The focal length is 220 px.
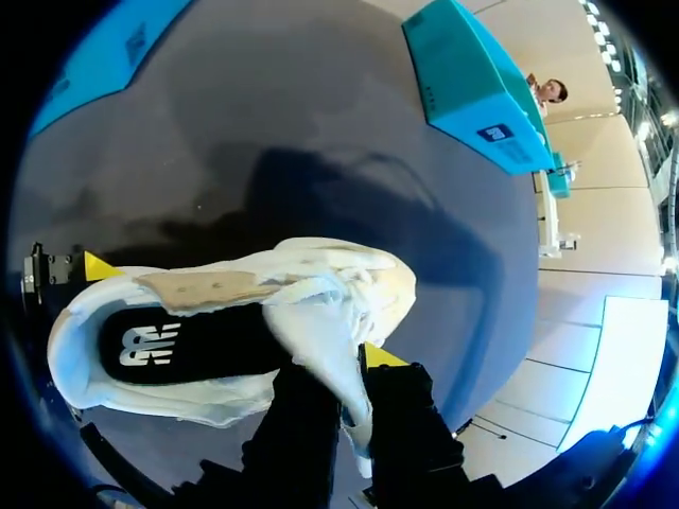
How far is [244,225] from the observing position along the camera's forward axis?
6.73 inches

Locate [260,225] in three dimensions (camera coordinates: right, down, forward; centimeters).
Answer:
(-8.0, -3.0, 17.8)

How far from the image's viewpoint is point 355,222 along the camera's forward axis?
22.6 centimetres

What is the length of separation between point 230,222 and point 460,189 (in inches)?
13.03

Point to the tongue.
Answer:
(317, 339)

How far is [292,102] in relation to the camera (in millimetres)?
182

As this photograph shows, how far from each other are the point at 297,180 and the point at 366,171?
7.9cm

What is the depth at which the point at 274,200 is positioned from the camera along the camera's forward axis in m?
0.18

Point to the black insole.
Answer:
(190, 346)

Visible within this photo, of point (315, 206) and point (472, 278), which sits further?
point (472, 278)

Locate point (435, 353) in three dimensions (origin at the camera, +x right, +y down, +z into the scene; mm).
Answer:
(124, 142, 306)

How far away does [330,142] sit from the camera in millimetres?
206

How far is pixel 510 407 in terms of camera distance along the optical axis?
54.89 inches

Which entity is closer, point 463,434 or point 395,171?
point 395,171

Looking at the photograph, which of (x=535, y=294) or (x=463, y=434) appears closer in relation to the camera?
(x=535, y=294)

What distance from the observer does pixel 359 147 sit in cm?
22.4

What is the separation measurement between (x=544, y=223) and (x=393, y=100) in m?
1.67

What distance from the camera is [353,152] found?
221mm

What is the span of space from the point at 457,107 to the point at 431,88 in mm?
68
